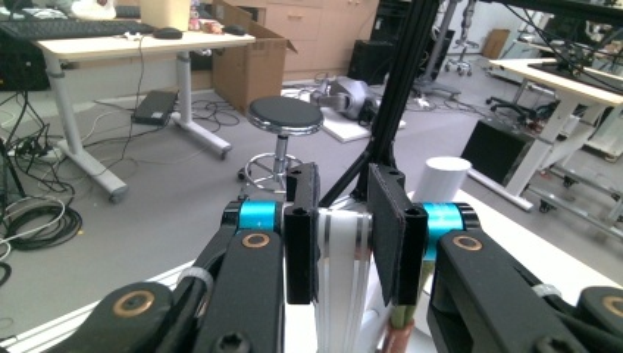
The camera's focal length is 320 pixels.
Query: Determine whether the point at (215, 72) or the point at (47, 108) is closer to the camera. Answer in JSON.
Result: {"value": "point at (47, 108)"}
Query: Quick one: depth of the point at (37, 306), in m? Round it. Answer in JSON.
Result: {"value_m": 0.9}
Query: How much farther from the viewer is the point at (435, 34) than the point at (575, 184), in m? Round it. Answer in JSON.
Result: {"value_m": 1.2}
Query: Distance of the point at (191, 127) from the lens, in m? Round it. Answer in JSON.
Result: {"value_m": 1.8}
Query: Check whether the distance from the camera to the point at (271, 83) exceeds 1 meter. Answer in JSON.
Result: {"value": true}
